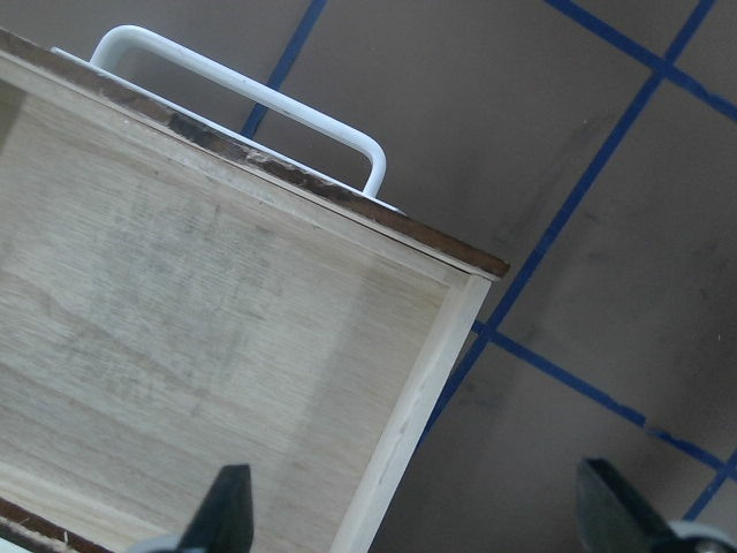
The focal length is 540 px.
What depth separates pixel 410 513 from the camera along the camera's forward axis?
0.456m

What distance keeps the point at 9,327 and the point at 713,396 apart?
50.6 cm

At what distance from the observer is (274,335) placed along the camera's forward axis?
0.321 metres

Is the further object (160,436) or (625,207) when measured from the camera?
(625,207)

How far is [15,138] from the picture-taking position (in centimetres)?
30.9

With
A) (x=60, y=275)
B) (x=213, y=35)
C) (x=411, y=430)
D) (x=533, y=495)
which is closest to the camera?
(x=411, y=430)

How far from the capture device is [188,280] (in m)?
0.317

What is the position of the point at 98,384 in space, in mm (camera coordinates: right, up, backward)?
(-161, -63, -316)

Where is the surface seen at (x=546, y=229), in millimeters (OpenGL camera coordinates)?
(135, 37, -411)

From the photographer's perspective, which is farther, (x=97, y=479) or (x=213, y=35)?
(x=213, y=35)

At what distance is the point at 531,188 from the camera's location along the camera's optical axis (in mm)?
406

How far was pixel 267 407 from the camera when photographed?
1.056 ft

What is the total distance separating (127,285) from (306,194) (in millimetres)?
134

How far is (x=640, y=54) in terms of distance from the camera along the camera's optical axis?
0.386 meters

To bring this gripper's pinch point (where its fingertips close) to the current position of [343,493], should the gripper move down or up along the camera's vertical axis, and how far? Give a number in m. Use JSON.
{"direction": "down", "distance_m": 0.074}

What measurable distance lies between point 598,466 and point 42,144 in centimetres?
32.8

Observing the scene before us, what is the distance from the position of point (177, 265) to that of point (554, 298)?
0.916ft

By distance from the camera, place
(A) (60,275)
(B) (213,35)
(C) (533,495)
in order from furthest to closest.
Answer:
(C) (533,495) → (B) (213,35) → (A) (60,275)

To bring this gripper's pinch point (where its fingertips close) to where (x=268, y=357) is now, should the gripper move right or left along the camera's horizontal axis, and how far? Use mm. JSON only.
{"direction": "left", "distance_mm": 73}

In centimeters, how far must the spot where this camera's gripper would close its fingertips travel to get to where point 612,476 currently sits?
5.6

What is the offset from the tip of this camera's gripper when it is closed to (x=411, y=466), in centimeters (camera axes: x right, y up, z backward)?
(2.3, -9.9, -28.8)

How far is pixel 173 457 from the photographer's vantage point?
12.59 inches

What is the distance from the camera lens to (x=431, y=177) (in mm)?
407

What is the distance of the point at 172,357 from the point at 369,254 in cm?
13.2

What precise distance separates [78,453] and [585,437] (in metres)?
0.372

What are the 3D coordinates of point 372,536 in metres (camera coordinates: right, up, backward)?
(0.001, -0.135, -0.280)

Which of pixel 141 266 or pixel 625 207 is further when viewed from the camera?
pixel 625 207
